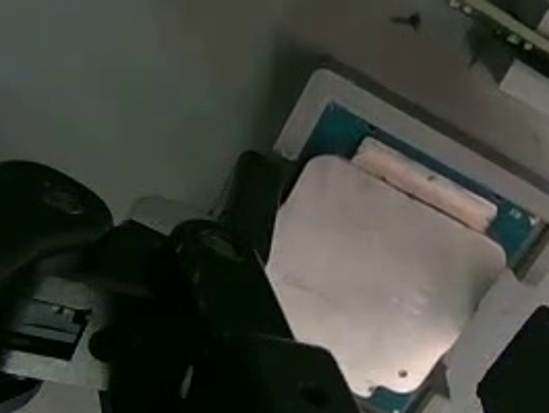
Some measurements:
### What's the camera depth reading for the spot at column 112, row 25?
(1) 34 cm
(2) 16 cm
2

### In terms of distance from the camera, does the spot at column 185, row 258 exceed the spot at column 467, row 104?
(1) Yes
(2) No
2

### Does the spot at column 326, row 115 lie beyond 7.7 cm of the camera?
(1) No
(2) Yes
2

### How far away from the viewer does the spot at column 322, row 266 sit?
(1) 35 cm
(2) 10 cm
(3) 23 cm
(4) 16 cm
4

